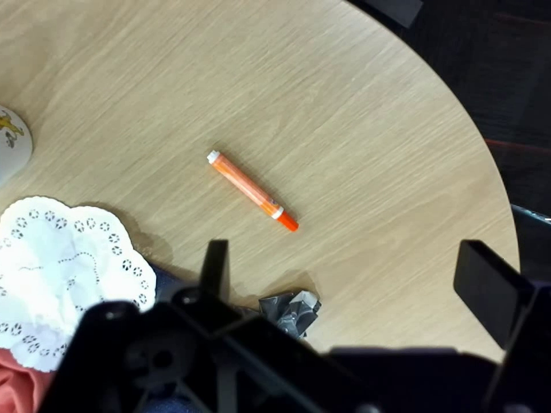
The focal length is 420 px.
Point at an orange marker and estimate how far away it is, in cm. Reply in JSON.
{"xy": [253, 191], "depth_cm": 46.8}
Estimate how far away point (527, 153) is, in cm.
130.3
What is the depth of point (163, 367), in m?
0.12
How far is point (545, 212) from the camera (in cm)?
137.2
